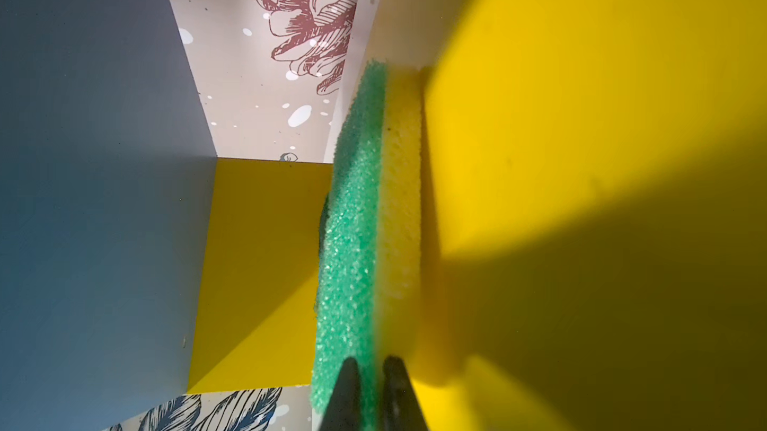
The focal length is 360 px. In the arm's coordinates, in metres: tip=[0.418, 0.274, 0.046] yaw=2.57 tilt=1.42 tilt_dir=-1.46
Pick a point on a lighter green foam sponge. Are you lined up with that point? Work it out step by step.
Lighter green foam sponge: pixel (370, 261)
Going straight down, the gripper lands at: (455, 375)
Gap right in the picture ≈ -0.002 m
Gap up in the picture ≈ 0.029 m
Picture right, in the arm's axes = (cos(yaw), sin(yaw)) = (cos(2.57), sin(2.57)) = (-0.841, 0.541)
Picture up, in the arm's axes = (-sin(yaw), cos(yaw)) = (-0.541, -0.841)
Move = gap right × picture right + gap up × picture up = -0.002 × (-0.841, 0.541) + 0.029 × (-0.541, -0.841) = (-0.014, -0.025) m
Target = tip + move = (0.418, 0.274) + (-0.014, -0.025) = (0.404, 0.249) m
Distance to move = √((-0.014)² + (-0.025)²) = 0.029 m
Lined up (within 0.02 m)? 0.029 ≥ 0.02, so no
